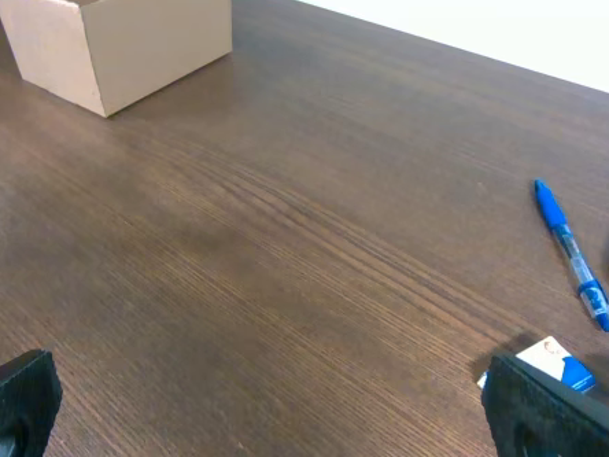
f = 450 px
**Judging by the image, which way, down or up, should the box at 117,25 go to reach the blue pen at 595,299?**
Down.

**Please indicate whether the gripper jaws are to the right or left of the blue pen at 595,299 in the image.**
Left.

**To get the blue pen at 595,299 over to the box at 117,25, would it have to go right or left in the image?**
Left.

